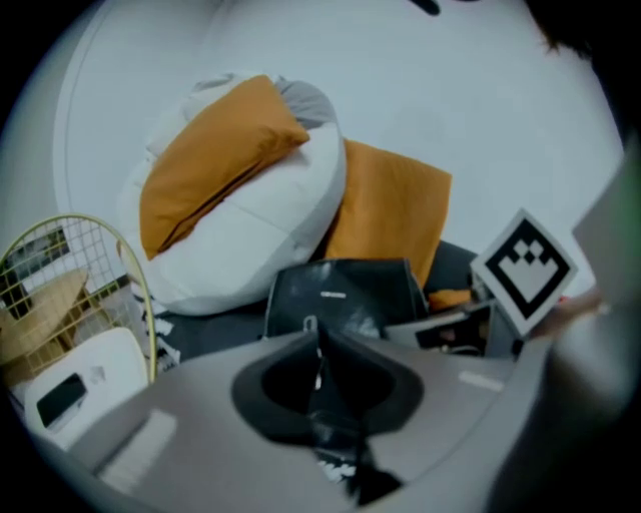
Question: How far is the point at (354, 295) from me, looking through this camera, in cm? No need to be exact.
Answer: Roughly 18 cm

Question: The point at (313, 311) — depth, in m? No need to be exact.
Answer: Roughly 0.19 m

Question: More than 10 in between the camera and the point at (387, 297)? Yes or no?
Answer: No

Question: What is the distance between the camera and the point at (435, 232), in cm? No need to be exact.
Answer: Roughly 39 cm

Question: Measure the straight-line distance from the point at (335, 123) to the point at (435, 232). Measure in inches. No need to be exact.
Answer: Roughly 16 in

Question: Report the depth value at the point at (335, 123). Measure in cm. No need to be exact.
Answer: Roughly 28 cm

